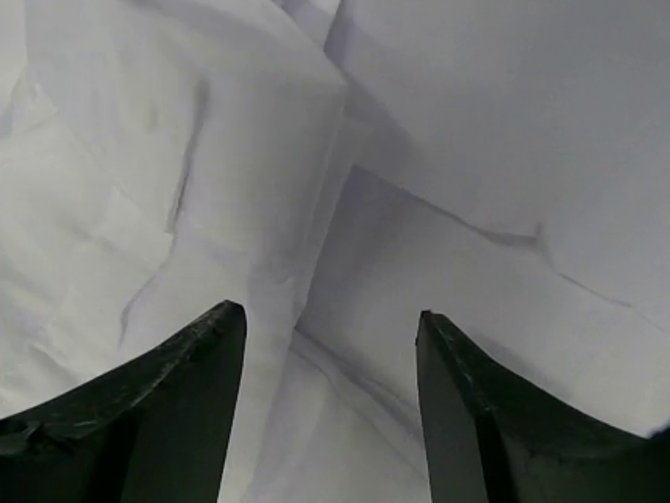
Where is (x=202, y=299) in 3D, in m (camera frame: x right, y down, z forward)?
(-0.038, 0.014, 0.178)

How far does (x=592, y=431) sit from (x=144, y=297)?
0.142 m

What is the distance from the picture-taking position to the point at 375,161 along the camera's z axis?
0.163 meters

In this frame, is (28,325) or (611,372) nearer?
(611,372)

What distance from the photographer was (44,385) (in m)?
0.205

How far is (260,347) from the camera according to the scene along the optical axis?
0.180 m

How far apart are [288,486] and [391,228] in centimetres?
9.8

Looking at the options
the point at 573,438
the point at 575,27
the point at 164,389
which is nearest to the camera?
the point at 573,438

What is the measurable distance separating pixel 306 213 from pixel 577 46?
77 millimetres

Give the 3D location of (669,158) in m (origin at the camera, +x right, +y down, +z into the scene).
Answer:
(0.075, -0.021, 0.135)

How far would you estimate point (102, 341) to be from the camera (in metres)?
0.200

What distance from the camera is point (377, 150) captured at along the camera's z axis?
161 mm

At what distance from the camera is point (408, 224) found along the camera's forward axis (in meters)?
0.164

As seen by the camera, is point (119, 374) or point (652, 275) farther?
point (652, 275)

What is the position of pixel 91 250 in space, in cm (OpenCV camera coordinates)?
(-7.7, 0.0, 19.5)

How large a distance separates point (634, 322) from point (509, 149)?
52mm

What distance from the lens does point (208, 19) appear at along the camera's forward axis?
5.70 inches

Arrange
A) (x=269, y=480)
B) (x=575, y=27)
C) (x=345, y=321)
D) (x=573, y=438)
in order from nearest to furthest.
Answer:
(x=573, y=438)
(x=575, y=27)
(x=345, y=321)
(x=269, y=480)

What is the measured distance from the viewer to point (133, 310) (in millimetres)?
188

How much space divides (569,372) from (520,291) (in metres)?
0.025

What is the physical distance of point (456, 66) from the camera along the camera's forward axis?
147 millimetres

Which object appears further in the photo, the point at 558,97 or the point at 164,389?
the point at 558,97

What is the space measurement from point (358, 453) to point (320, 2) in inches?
5.17
